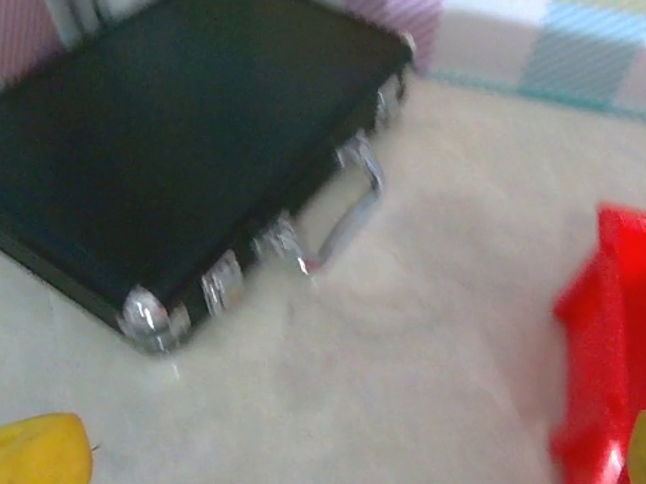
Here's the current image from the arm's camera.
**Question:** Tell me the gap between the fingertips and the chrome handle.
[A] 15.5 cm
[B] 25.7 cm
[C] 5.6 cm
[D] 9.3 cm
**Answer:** [B]

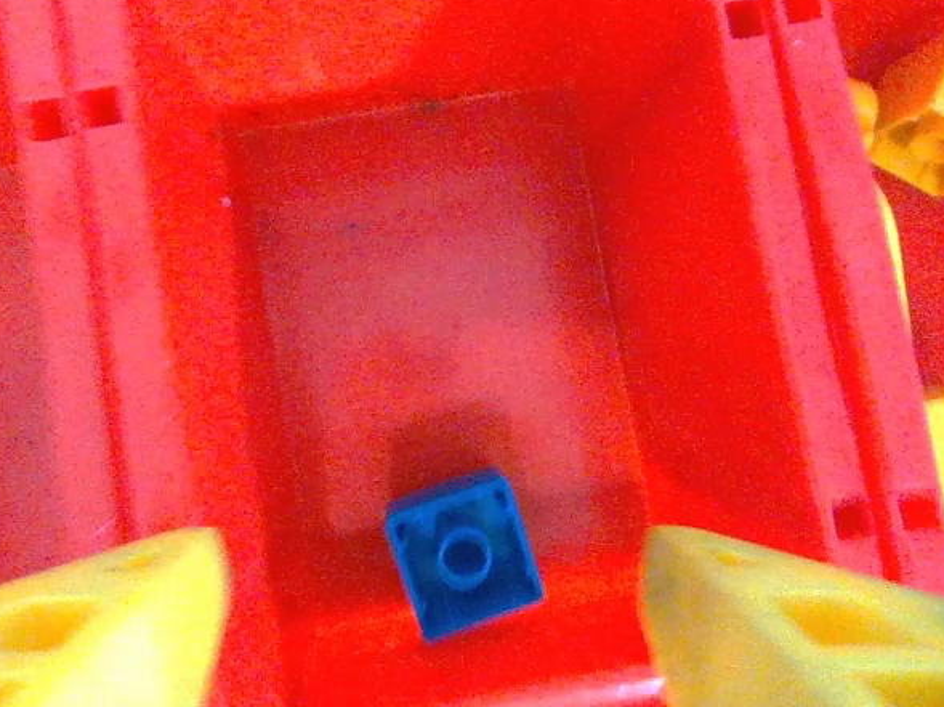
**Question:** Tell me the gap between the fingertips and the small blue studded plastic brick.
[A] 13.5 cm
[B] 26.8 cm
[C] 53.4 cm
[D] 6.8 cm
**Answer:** [D]

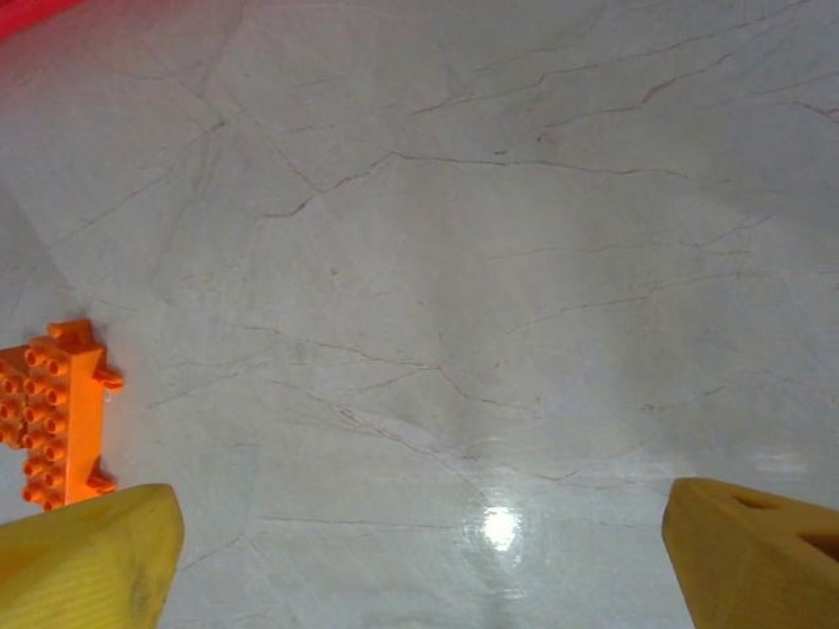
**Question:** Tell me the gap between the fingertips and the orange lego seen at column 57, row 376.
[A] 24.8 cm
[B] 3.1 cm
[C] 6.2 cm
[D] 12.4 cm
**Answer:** [A]

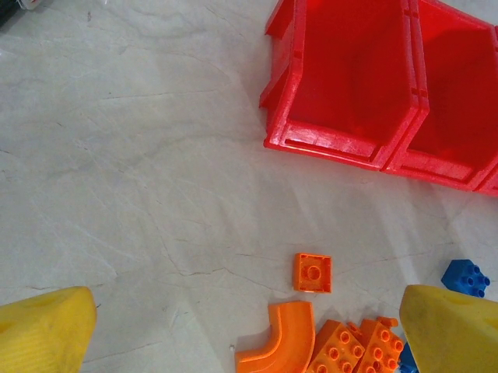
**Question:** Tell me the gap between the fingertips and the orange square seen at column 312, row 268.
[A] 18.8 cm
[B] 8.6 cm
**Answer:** [A]

